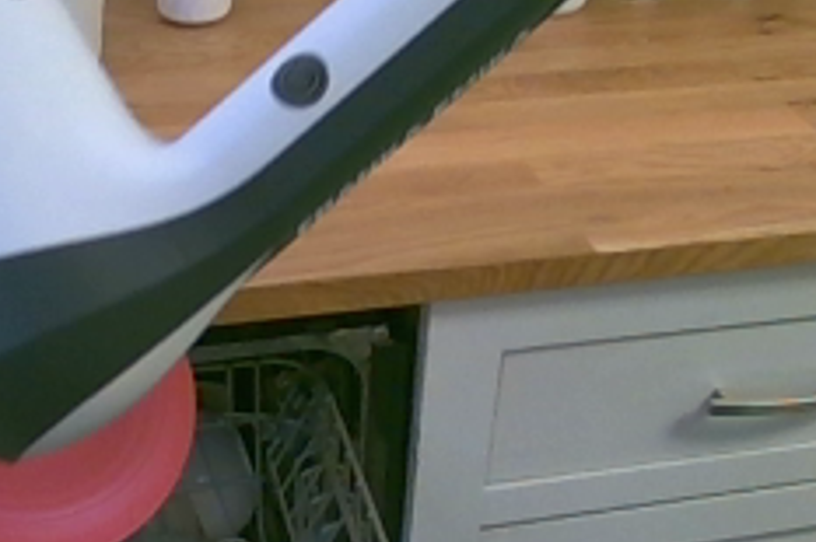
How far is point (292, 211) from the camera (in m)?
0.35
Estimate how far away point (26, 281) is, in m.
0.34
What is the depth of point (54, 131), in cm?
34.9
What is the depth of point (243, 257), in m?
0.35
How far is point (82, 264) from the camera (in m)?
0.34
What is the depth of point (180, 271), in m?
0.35
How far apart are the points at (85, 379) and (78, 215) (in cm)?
4.1
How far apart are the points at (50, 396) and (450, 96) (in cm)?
12.8
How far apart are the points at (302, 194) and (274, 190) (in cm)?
0.7
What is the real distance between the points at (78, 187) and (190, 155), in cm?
3.0
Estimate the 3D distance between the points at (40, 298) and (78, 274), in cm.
1.2
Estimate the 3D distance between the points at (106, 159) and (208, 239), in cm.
3.6
